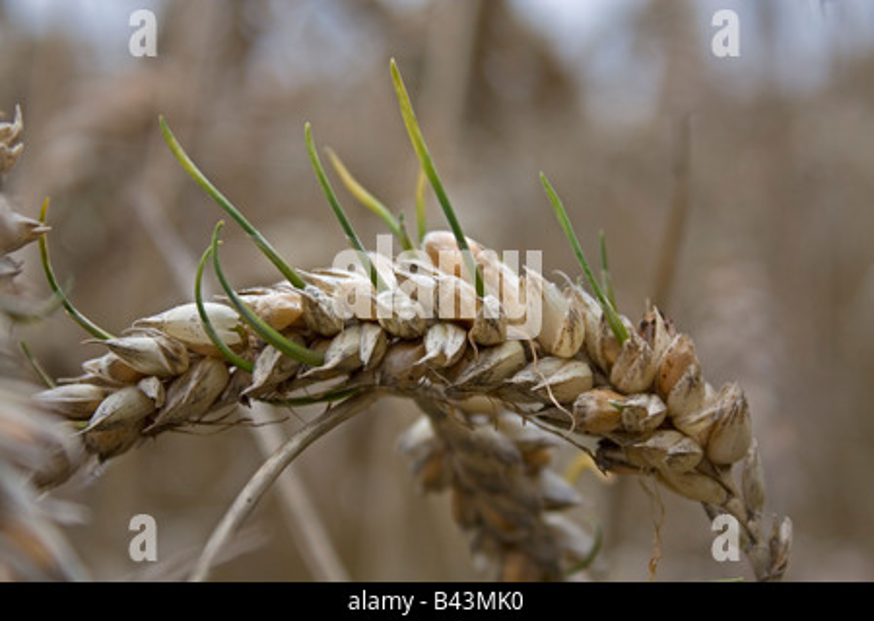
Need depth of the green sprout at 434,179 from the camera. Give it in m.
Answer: 0.147 metres
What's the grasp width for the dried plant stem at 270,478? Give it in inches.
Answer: 0.1 inches
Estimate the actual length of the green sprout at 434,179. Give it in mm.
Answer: 30 millimetres
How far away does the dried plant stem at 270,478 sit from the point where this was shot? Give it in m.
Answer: 0.146 metres
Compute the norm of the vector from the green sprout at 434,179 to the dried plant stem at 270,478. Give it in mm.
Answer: 39 millimetres
